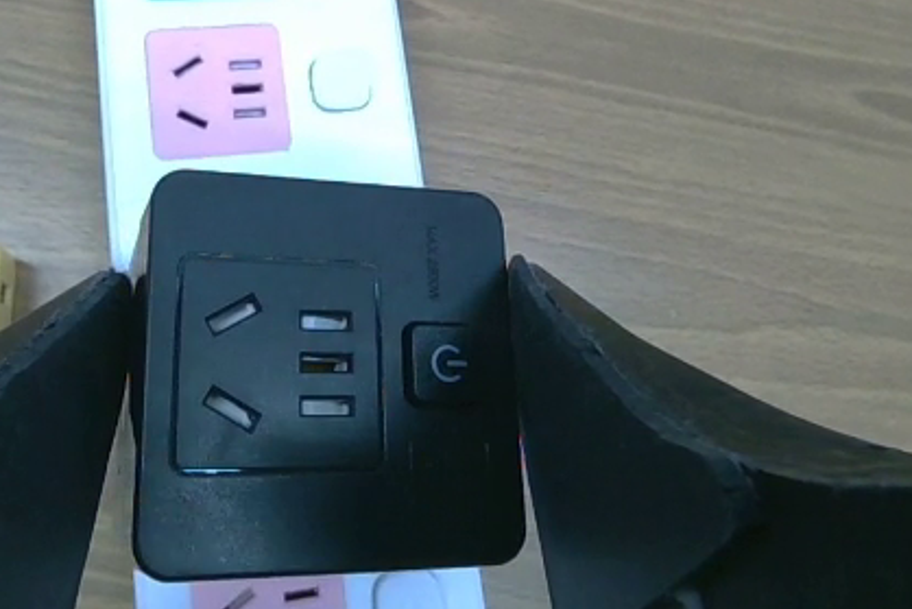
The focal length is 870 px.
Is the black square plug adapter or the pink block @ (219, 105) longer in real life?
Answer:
the black square plug adapter
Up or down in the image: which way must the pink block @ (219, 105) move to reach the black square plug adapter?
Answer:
down
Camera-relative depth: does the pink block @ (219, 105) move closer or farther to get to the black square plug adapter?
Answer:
closer
